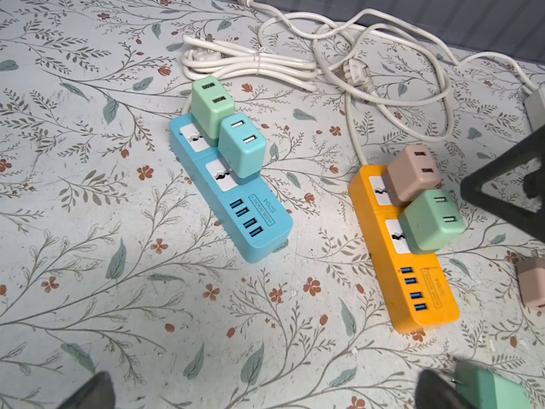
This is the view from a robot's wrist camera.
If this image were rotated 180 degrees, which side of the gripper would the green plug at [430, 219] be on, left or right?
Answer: left
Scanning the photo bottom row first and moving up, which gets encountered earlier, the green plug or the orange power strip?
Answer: the orange power strip
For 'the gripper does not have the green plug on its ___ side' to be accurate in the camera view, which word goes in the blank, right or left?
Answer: left
